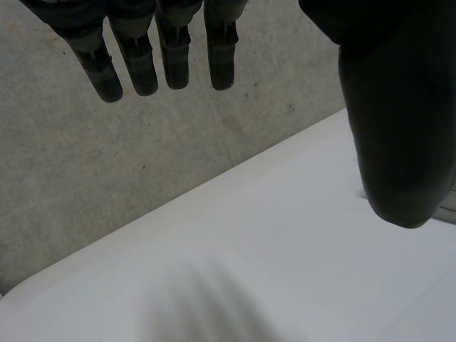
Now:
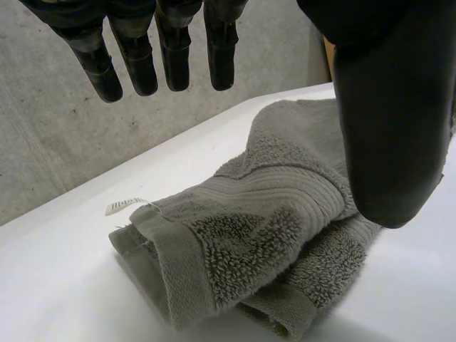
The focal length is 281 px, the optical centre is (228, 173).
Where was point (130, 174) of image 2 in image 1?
[299, 150]
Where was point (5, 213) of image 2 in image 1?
[197, 178]
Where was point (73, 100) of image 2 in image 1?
[246, 86]
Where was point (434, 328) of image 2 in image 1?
out of view
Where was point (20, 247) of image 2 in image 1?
[232, 201]
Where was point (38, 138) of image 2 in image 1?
[220, 118]
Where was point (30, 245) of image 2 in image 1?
[242, 200]
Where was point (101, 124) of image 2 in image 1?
[265, 106]
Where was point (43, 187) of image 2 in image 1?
[221, 159]
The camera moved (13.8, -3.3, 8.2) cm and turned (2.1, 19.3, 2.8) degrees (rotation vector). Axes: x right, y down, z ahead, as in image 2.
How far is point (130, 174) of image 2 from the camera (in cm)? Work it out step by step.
Same point in image 1: (299, 150)
Lens distortion: small
Without the rotation = (299, 150) rotated by (-2.1, -19.3, -2.8) degrees = (202, 160)
Shift in x = 202 - 130 = 72 px
Pixels from centre = 202 - 228 = -26 px
Depth = (focal length · move right - pixels from centre · move ahead) / shift = (281 · 13.8 - (-26) · 8.2) / 72 = (3877.8 - (-213.2)) / 72 = 4091 / 72 = 56.8 cm
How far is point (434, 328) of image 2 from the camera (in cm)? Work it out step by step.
Same point in image 1: out of view, so can't triangulate
Estimated depth ≈ 13.2 cm
